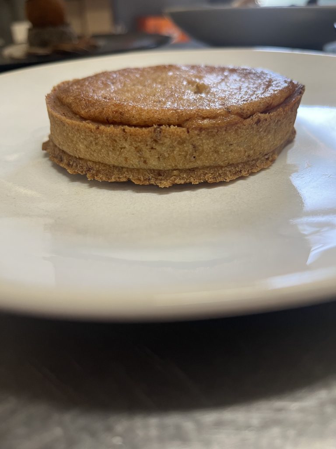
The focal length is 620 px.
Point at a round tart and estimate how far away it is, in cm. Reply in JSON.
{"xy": [172, 124], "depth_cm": 19.3}
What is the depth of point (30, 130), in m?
0.244
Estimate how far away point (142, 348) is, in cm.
15.7
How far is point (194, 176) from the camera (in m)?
0.200
